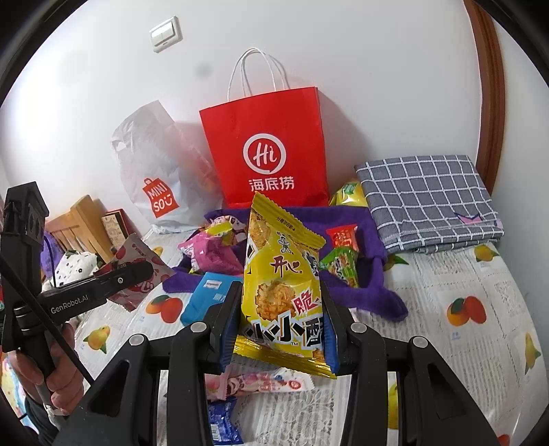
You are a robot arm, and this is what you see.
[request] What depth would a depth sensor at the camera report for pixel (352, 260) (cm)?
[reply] about 27.4 centimeters
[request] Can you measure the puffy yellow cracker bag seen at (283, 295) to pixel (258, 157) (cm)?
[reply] about 35.0 centimeters
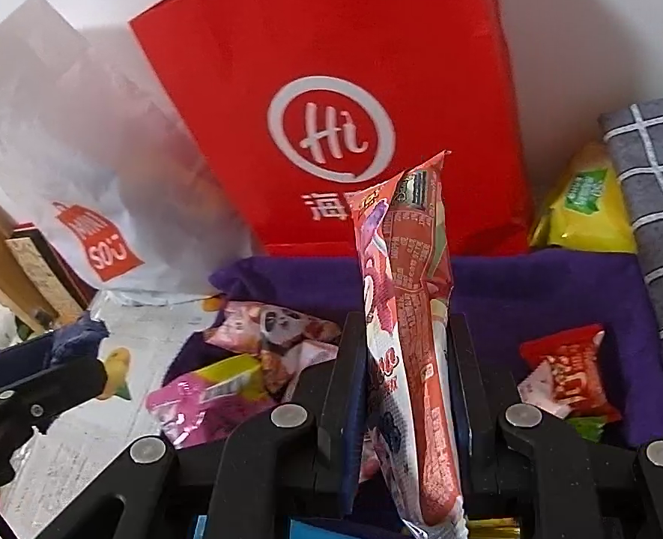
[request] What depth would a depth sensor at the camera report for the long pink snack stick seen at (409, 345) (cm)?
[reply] about 9.8 centimeters
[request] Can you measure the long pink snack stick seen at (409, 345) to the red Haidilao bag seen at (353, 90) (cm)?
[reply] about 19.8 centimeters
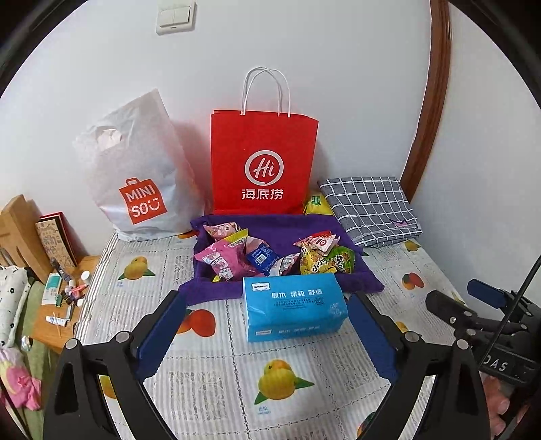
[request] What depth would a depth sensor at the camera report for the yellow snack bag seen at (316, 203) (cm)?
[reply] about 54.9 centimeters
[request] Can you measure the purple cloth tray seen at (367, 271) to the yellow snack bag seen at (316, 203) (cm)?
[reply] about 24.2 centimeters
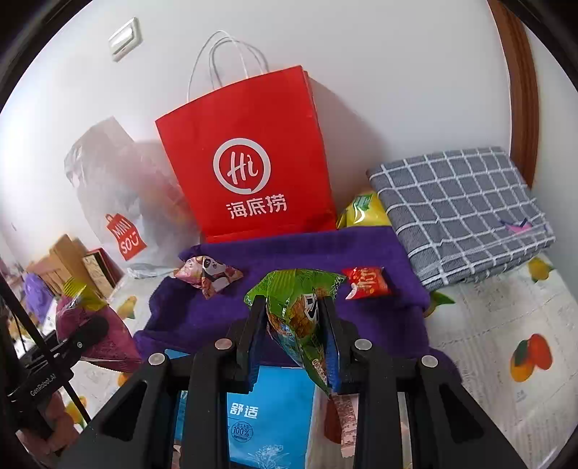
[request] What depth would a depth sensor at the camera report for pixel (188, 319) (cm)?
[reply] about 28.3 centimeters
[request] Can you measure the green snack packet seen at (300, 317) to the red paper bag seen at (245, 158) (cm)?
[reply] about 24.7 centimeters
